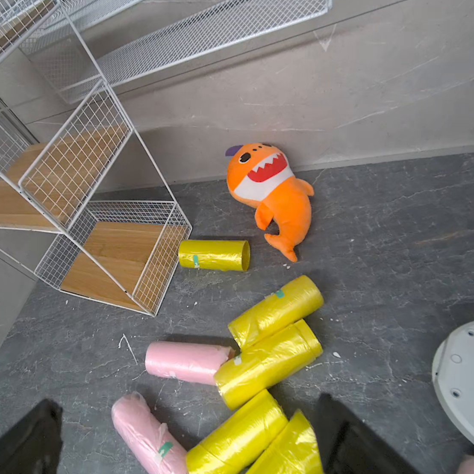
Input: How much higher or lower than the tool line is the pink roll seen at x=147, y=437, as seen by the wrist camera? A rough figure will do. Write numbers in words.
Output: Down thirty centimetres.
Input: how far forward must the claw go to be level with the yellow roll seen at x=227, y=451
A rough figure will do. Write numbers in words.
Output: Fourteen centimetres.
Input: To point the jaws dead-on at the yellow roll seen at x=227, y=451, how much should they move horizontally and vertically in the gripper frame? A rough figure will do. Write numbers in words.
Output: Right four centimetres, then down twenty-seven centimetres.
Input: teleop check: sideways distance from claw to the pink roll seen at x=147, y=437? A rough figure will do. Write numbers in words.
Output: Left six centimetres.
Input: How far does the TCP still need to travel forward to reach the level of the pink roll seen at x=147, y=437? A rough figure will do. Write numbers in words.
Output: Eighteen centimetres.
